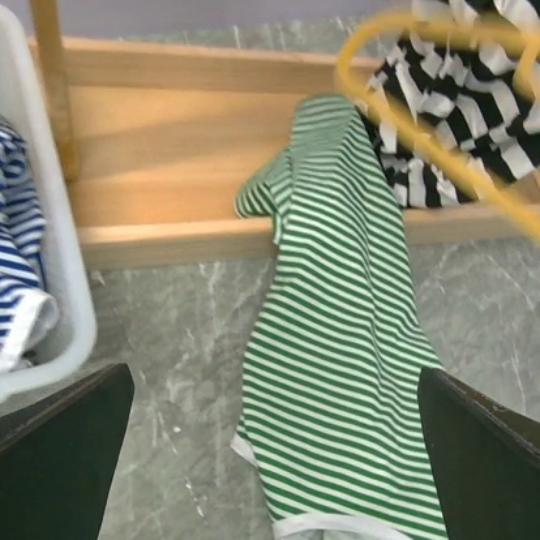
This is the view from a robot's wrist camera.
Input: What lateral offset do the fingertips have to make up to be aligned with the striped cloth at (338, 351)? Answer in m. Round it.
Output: Right: 0.04 m
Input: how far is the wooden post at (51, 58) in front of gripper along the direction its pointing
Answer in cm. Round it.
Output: 29 cm
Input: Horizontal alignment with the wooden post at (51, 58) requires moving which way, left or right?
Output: Left
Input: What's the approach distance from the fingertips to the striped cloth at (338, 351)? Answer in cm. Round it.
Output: 19 cm
